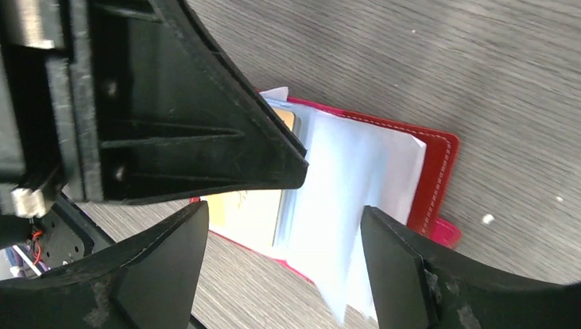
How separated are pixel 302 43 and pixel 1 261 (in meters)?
0.473

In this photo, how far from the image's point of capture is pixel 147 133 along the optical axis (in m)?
0.112

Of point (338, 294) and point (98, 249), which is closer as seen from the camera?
point (338, 294)

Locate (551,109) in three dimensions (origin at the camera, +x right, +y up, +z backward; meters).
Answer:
(0.110, 0.023, -0.144)

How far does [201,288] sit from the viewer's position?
0.263 meters

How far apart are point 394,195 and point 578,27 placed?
0.323 feet

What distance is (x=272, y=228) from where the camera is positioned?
0.695 feet

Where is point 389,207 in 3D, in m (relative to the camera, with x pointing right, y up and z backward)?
(0.048, -0.021, -0.169)

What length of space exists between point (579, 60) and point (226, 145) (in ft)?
0.473

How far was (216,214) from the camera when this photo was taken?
23.0 centimetres

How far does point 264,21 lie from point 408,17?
0.266ft

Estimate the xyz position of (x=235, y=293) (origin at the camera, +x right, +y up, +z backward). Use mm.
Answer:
(-40, -94, -247)

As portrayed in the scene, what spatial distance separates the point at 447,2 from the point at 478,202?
0.305 feet

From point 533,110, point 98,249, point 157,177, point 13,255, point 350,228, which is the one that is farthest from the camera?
point 13,255

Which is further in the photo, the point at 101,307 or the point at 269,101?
the point at 269,101

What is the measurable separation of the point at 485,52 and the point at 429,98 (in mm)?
29

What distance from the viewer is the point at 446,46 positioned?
159 millimetres

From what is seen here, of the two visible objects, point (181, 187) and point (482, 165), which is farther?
point (482, 165)

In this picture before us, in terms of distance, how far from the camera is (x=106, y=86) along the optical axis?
0.102m

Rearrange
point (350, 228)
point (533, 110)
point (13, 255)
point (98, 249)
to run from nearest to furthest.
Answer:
point (533, 110) < point (350, 228) < point (98, 249) < point (13, 255)

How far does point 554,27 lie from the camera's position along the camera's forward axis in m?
0.140

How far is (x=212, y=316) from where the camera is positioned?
0.862 feet

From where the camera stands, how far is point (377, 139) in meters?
0.166
